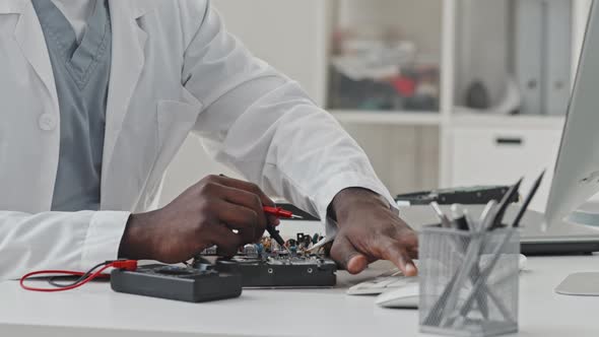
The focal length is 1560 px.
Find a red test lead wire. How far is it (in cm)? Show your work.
Pixel: (74, 273)
Opposite edges: (20, 285), (136, 264)
Size in pixels = √((136 - 20)² + (285 - 264)²) = 118 px
Actual size ≈ 10.9 cm
Distance from the camera = focal length · actual size / size in pixels = 1560 · 10.9 / 118 = 144.1 cm
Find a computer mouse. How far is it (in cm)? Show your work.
Pixel: (400, 297)
Opposite edges: (375, 302), (419, 293)
Size in pixels = √((419 - 375)² + (302 - 293)²) = 45 px
Actual size ≈ 3.9 cm
Distance from the camera = focal length · actual size / size in pixels = 1560 · 3.9 / 45 = 135.2 cm
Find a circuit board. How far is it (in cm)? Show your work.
Pixel: (278, 265)
Opposite edges: (192, 264), (336, 265)
Size in pixels = √((336 - 192)² + (265 - 264)²) = 144 px
Actual size ≈ 13.7 cm
Distance from the camera = focal length · actual size / size in pixels = 1560 · 13.7 / 144 = 148.4 cm
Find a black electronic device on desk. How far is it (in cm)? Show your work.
Pixel: (177, 283)
Opposite edges: (111, 279), (241, 286)
Size in pixels = √((241 - 111)² + (286 - 279)²) = 130 px
Actual size ≈ 11.6 cm
Distance from the camera = focal length · actual size / size in pixels = 1560 · 11.6 / 130 = 139.2 cm
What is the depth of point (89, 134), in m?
1.912
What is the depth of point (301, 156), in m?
1.852
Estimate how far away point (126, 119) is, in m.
1.955
